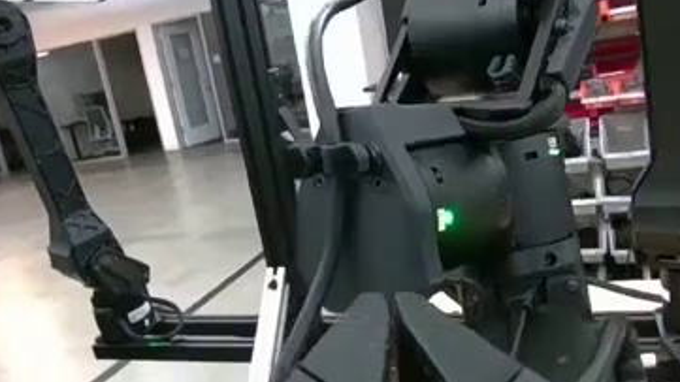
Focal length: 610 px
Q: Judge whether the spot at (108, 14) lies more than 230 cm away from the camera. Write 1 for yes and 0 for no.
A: 1
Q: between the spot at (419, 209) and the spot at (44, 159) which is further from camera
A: spot at (44, 159)
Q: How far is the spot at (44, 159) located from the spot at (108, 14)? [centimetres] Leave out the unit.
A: 487.5
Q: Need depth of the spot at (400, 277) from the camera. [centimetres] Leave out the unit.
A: 20.0
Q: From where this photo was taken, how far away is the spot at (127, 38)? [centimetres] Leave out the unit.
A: 501.3
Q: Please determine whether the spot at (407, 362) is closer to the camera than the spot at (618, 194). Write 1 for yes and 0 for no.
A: 1
